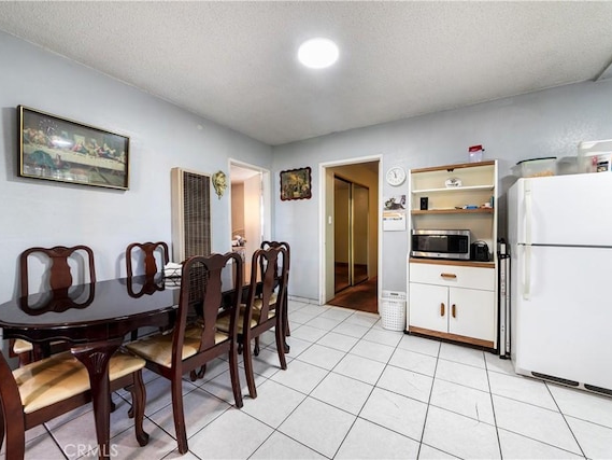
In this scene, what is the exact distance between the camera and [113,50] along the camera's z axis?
192 centimetres

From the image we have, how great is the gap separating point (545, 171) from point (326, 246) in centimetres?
261

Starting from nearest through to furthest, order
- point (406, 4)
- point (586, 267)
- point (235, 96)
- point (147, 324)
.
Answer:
point (147, 324), point (406, 4), point (586, 267), point (235, 96)

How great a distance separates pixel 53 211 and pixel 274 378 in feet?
7.12

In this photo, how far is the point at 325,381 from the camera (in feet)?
6.50

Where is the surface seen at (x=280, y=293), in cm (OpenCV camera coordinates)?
(-23, 56, 221)

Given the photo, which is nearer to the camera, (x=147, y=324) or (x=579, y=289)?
(x=147, y=324)

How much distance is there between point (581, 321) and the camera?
6.16 feet

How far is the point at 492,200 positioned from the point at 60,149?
3973 mm

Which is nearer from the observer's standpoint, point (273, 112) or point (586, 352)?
point (586, 352)

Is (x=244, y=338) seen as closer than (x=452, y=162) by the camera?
Yes

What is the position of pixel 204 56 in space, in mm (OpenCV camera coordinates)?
(-810, -1379, 2001)

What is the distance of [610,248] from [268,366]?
2674 mm

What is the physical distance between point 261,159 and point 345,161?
1.37 m

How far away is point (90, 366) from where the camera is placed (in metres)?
1.09

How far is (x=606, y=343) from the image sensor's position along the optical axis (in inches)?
71.4

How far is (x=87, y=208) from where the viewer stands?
83.0 inches

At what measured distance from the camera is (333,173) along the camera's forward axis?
4.15m

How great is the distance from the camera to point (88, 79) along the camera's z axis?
213 cm

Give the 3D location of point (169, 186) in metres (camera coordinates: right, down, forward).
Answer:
(-1.51, -0.47, 2.75)

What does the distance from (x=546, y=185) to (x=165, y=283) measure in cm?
299

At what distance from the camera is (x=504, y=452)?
1365 millimetres

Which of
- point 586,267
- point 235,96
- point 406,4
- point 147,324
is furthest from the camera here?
point 235,96
